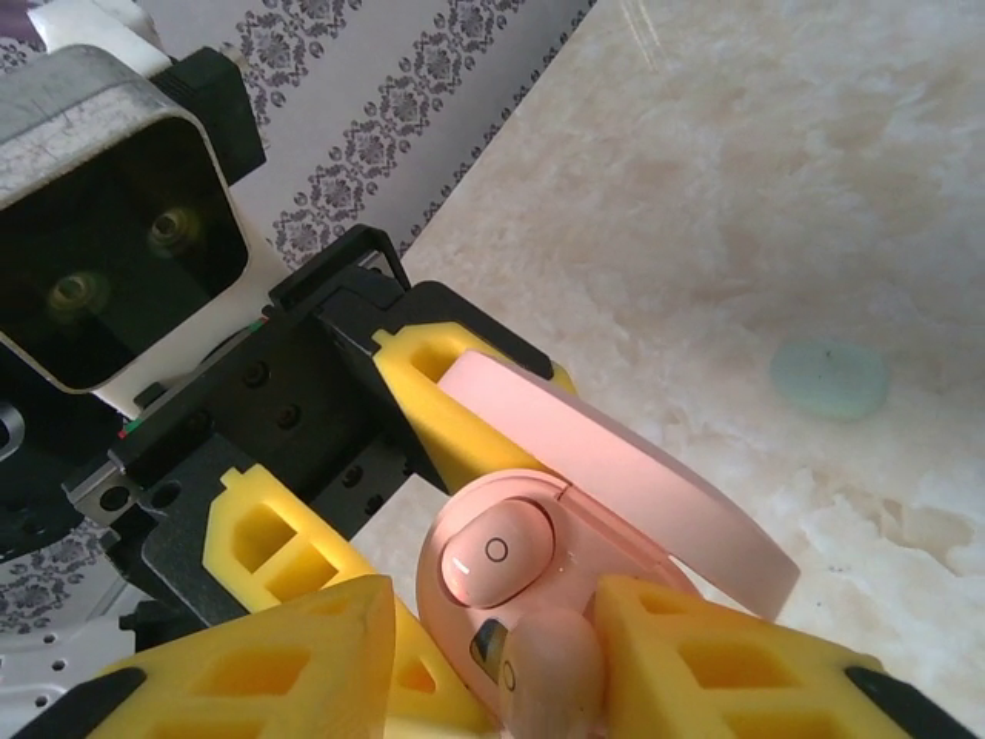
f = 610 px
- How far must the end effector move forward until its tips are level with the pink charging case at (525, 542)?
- 0.011 m
